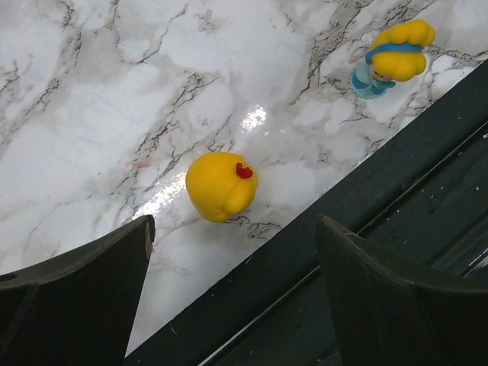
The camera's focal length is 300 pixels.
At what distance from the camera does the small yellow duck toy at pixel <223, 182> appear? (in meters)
0.144 m
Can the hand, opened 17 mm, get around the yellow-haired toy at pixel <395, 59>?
No
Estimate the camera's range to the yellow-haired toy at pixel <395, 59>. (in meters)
0.157 m
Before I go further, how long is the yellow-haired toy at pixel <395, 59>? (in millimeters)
56 mm
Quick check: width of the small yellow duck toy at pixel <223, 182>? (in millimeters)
35 mm
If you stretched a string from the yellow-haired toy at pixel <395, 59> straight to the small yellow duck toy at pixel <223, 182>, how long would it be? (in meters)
0.113 m
